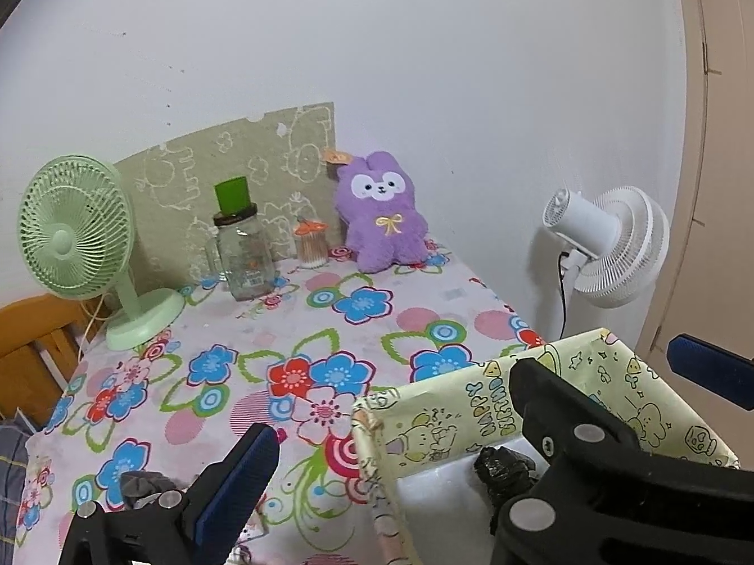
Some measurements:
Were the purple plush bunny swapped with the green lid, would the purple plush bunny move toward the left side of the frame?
Yes
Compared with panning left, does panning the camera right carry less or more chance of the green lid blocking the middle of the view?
Less
